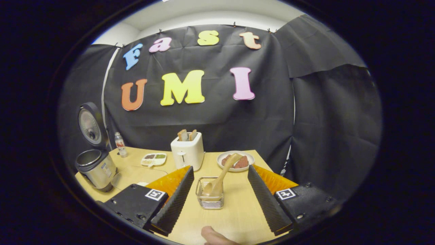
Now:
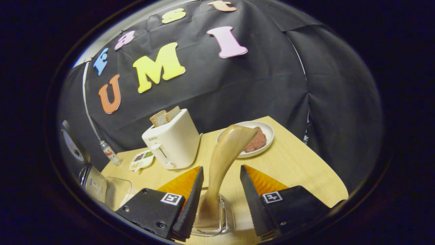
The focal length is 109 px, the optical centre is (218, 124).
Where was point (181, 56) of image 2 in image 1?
[204, 86]
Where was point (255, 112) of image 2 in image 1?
[246, 145]
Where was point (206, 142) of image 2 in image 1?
[208, 158]
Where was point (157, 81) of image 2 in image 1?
[179, 101]
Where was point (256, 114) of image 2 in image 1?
[246, 147]
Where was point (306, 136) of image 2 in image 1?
[284, 170]
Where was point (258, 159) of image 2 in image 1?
[241, 174]
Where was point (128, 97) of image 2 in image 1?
[150, 104]
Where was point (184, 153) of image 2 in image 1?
[196, 162]
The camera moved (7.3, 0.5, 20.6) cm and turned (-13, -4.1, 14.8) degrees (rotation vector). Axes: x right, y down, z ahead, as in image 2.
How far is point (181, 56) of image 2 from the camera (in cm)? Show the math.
In image 1: (204, 86)
Lens distortion: too large to triangulate
Depth ≈ 50.5 cm
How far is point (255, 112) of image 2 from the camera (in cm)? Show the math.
In image 1: (246, 145)
Lens distortion: small
With the camera's turn undone = (246, 145) rotated by (13, 4.1, -14.8) degrees = (255, 112)
Disparity in x = 255 − 255 = 0 px, too small to triangulate
Depth ≈ 62.8 cm
